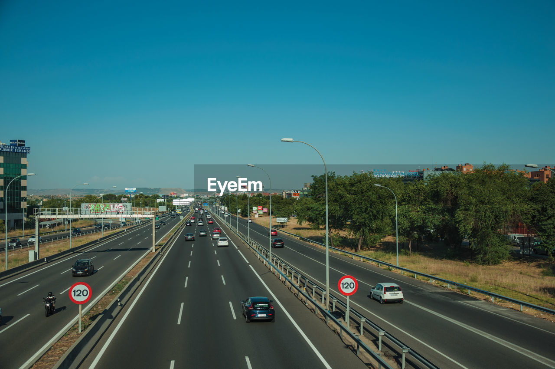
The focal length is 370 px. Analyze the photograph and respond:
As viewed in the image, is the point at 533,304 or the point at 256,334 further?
the point at 533,304

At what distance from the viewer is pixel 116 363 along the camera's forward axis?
1159 centimetres

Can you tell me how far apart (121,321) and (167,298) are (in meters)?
5.35

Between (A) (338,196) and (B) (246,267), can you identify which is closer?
(B) (246,267)

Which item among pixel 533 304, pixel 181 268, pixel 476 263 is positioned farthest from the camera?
pixel 476 263

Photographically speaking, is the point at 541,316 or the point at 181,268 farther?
the point at 181,268

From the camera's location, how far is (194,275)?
30641mm

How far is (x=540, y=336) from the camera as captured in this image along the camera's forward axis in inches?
615

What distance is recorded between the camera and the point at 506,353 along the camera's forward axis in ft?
44.1

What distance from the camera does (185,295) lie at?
894 inches

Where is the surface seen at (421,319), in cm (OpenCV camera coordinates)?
(721, 675, 1833)

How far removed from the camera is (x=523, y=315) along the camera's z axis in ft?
64.3

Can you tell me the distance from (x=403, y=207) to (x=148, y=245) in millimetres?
39007

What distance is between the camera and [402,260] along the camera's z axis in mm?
45000

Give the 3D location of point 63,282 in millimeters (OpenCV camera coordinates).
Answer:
(-16729, 7644, 28562)

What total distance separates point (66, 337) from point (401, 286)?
2209 cm

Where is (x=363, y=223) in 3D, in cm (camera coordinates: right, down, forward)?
(1292, 583, 5484)

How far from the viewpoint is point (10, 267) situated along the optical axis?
1465 inches

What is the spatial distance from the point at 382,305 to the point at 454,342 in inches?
277

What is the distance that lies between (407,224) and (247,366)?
42.9m

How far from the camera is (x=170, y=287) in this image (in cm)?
2527

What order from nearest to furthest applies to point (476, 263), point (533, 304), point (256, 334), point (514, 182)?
point (256, 334) → point (533, 304) → point (476, 263) → point (514, 182)

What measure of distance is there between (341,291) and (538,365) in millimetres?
6967
